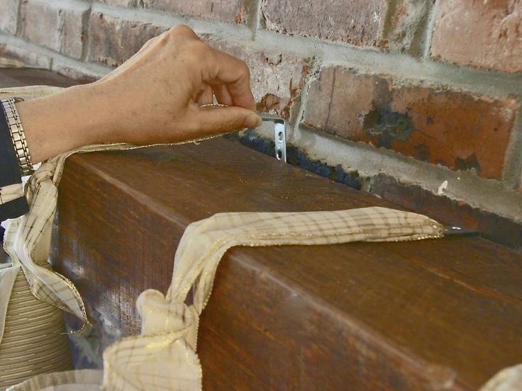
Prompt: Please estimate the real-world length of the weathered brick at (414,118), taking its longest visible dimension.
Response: It's 170 millimetres long.

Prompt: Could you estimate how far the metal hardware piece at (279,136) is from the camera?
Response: It's roughly 878 millimetres from the lens.

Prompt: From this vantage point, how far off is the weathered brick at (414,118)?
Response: Looks like 782 millimetres.

